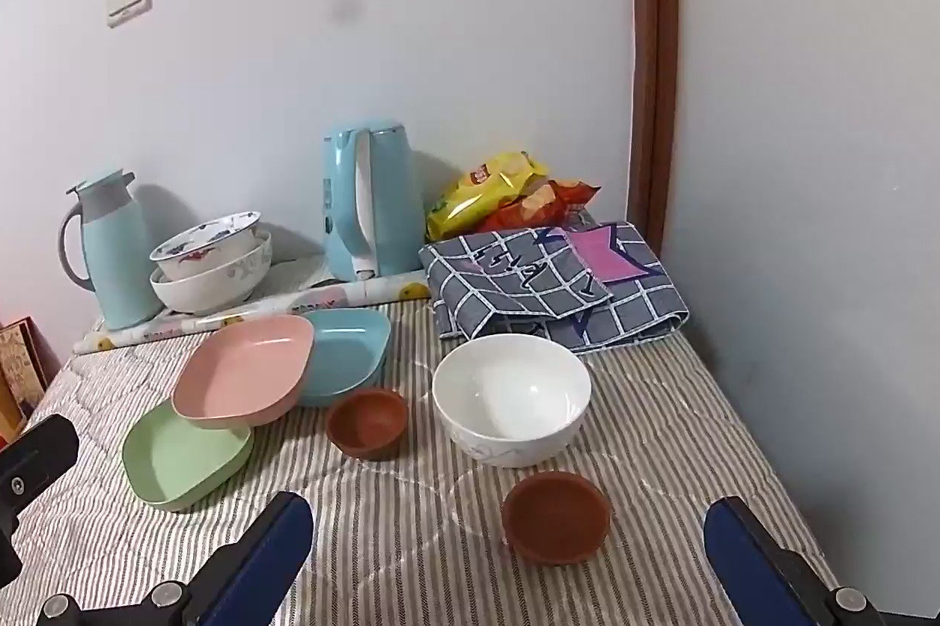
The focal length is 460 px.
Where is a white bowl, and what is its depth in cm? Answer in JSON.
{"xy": [510, 397], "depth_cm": 39.4}
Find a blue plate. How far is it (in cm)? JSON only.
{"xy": [348, 336], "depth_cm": 49.1}
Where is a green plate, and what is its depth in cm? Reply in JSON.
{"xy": [173, 461], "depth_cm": 35.1}
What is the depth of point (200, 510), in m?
0.317
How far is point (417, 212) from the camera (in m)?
0.575
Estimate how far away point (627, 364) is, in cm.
45.9
